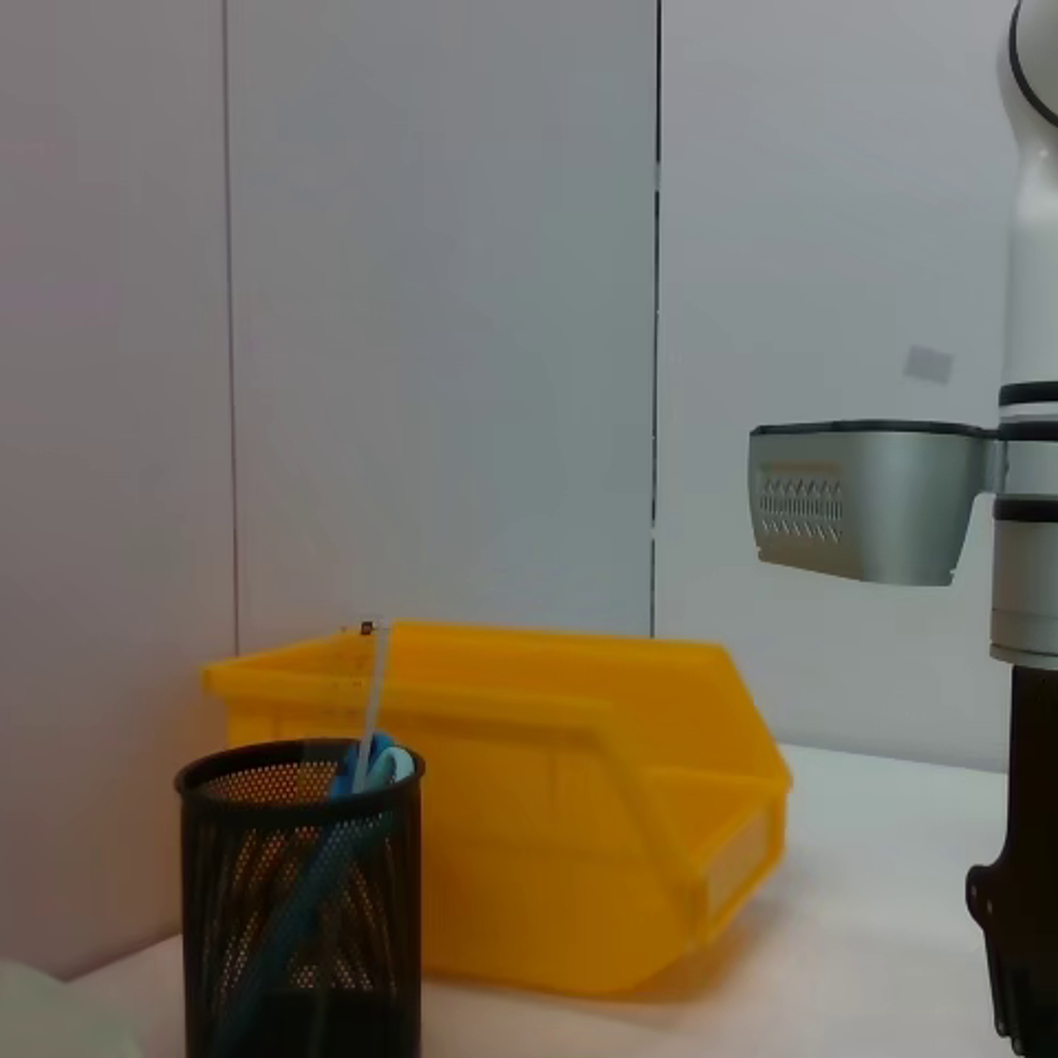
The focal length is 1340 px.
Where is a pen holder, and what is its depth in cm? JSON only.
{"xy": [298, 871], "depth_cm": 43.5}
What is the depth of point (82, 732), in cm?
54.4
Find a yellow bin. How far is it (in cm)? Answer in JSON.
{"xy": [607, 783], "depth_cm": 50.3}
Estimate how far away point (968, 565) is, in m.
0.888
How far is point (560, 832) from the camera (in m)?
0.514
